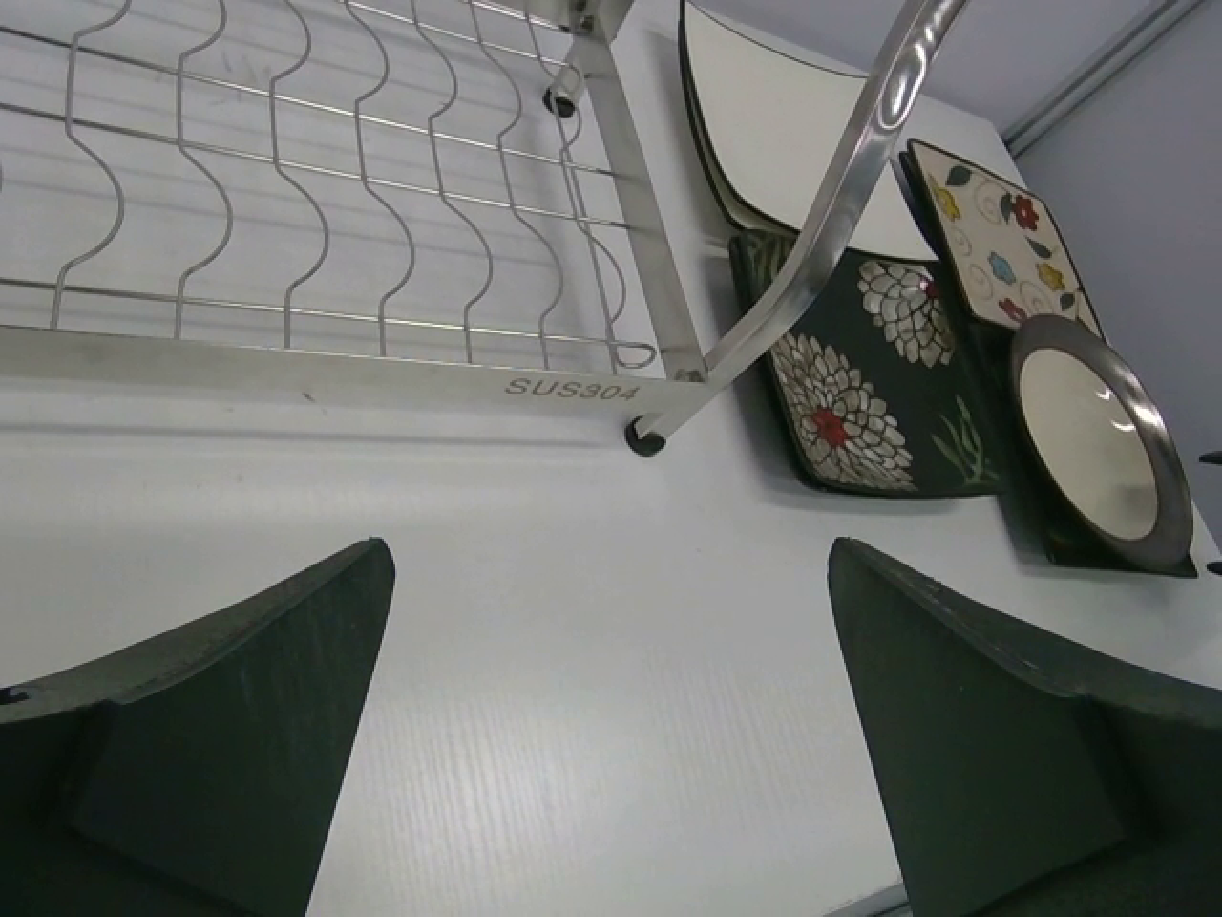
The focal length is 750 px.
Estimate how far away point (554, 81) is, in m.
0.50
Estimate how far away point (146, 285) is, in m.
0.33
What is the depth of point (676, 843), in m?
0.34
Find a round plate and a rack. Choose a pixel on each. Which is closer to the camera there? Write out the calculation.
Round plate: at (1096, 430), depth ≈ 63.6 cm
Rack: at (340, 199), depth ≈ 39.4 cm
Comparison: 39.4 < 63.6
Closer: rack
